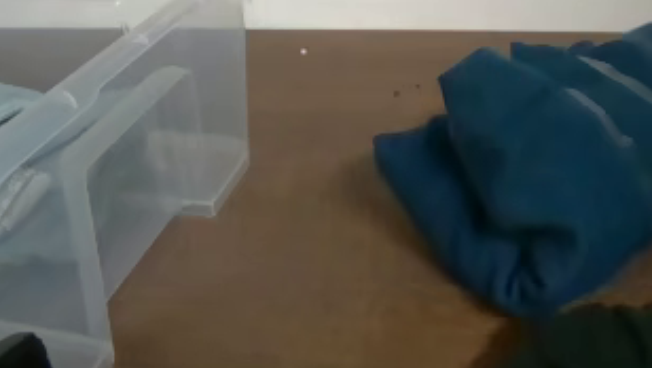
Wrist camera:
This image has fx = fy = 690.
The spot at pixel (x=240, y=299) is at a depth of 34.7 cm.
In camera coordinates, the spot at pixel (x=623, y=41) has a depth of 39.7 cm.
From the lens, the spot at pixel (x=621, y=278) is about 33.7 cm away.
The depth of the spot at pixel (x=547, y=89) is 29.9 cm.
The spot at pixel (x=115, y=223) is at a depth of 33.4 cm.
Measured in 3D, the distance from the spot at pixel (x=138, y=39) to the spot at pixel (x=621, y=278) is 25.3 cm.
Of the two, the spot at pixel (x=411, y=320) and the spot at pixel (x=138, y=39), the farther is the spot at pixel (x=411, y=320).
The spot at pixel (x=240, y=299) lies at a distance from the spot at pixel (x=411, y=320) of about 8.5 cm.
